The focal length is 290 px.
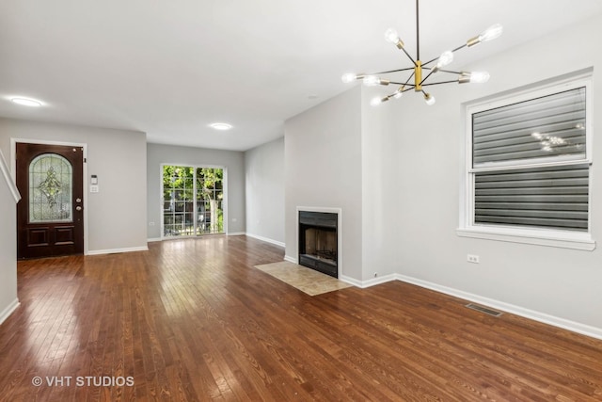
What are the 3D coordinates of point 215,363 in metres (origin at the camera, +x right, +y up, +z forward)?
(-0.63, -1.21, 2.14)

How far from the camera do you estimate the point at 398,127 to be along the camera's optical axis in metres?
4.23

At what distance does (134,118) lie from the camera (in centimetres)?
554

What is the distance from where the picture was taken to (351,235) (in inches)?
162

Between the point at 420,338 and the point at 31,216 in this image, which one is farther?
the point at 31,216

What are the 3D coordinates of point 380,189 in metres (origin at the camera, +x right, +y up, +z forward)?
(1.13, 0.16, 4.11)

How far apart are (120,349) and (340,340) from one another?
181 centimetres

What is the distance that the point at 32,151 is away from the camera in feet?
18.7

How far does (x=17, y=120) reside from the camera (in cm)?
560

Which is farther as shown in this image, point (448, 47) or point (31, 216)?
point (31, 216)

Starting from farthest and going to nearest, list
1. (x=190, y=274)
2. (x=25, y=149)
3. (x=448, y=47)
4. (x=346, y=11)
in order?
(x=25, y=149) → (x=190, y=274) → (x=448, y=47) → (x=346, y=11)

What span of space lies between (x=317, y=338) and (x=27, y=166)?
6.64 m

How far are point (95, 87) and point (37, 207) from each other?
135 inches

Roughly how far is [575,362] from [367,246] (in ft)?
7.33

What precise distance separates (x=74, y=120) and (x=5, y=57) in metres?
2.84

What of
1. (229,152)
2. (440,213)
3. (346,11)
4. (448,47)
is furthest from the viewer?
(229,152)

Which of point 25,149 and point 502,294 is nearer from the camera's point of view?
point 502,294

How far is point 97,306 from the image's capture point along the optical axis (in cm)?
325

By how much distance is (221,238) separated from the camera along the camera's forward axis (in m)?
8.57

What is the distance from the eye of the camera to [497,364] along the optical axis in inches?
83.6

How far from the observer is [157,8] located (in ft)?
7.75

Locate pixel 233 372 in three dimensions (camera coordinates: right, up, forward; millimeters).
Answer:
(-477, -1213, 2043)

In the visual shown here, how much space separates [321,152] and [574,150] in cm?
300
